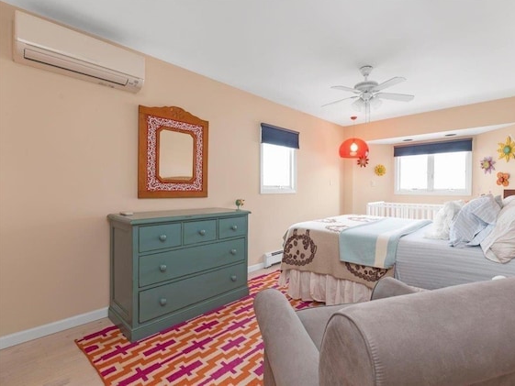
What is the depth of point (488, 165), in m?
4.316
